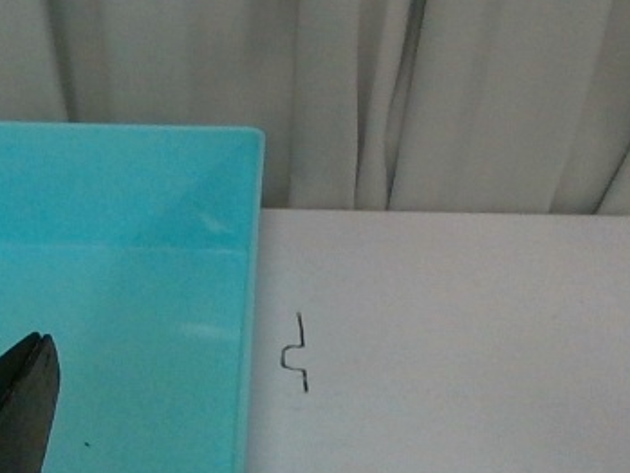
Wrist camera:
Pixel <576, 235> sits 59.9 centimetres from the camera.
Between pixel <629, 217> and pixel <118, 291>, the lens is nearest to pixel <118, 291>.
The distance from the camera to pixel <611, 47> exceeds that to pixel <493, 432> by 10.9 centimetres.
